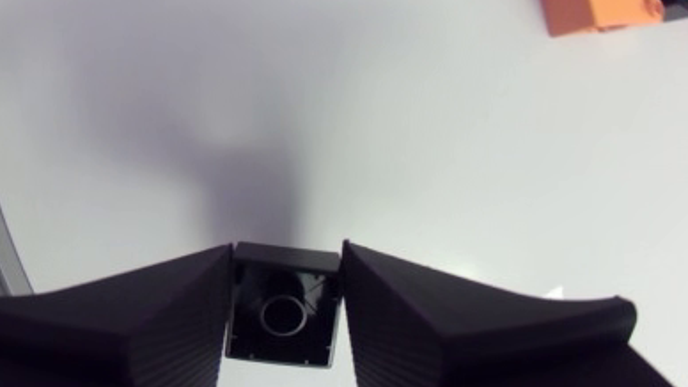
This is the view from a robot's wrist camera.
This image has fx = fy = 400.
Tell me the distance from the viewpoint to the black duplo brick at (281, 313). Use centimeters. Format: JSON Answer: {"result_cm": 10.1}
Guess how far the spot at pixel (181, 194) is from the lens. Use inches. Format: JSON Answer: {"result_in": 5.5}
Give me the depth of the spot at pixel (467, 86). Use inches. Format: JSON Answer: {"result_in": 5.7}
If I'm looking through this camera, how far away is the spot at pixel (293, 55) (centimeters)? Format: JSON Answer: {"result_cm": 13.4}
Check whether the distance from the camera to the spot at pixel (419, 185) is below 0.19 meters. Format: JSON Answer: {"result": true}
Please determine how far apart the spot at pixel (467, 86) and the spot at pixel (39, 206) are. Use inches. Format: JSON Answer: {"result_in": 7.0}
